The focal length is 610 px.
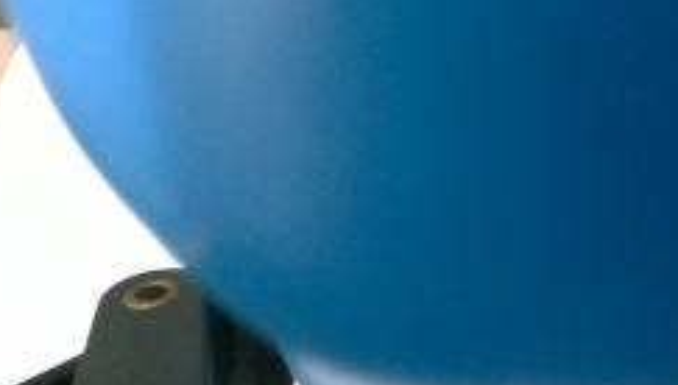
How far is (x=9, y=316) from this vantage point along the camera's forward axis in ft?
0.63

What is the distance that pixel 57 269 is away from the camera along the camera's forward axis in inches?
7.85

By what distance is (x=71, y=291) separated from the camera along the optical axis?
195mm

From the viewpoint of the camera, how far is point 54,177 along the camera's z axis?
0.22m

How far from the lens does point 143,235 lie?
202 mm

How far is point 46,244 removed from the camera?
205mm

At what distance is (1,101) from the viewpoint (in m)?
0.24

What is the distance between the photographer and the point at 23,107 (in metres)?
0.24

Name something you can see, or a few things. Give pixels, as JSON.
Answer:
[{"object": "blue bottle", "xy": [520, 96]}]
